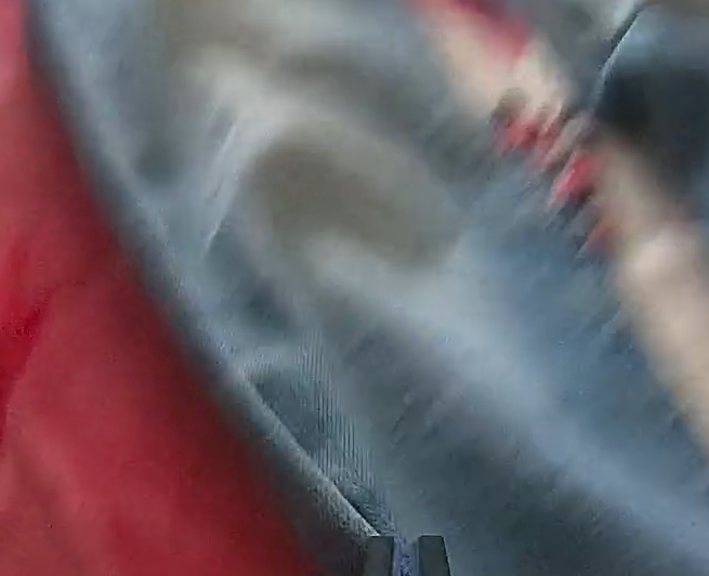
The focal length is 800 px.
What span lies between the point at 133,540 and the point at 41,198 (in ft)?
0.40

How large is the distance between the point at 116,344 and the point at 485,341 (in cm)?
10.2

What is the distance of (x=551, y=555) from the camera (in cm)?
16.8

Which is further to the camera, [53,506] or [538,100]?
[538,100]

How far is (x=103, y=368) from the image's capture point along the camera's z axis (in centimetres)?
21.2

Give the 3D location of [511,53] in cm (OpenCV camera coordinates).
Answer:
(6.4, -9.9, 32.8)

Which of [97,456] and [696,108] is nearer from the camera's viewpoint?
[97,456]

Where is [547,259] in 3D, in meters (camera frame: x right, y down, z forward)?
(0.061, -0.010, 0.255)

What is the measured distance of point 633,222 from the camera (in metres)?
0.27

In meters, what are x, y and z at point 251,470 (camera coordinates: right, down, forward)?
(-0.026, 0.045, 0.196)

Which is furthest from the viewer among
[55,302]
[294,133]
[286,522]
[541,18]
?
[541,18]

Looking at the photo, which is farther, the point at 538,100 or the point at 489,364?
the point at 538,100

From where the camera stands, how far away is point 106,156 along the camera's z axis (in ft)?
0.83

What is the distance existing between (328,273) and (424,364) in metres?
0.04

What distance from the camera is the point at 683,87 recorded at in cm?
26.9

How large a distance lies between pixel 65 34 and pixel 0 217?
0.10 m

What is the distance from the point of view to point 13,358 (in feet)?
0.69

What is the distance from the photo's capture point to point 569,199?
0.899 feet

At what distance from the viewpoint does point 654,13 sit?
319mm

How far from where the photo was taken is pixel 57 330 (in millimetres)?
217

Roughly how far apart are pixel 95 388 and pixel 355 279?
0.08 m

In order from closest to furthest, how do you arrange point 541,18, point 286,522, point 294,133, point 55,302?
point 286,522 → point 55,302 → point 294,133 → point 541,18

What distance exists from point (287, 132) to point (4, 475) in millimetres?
143
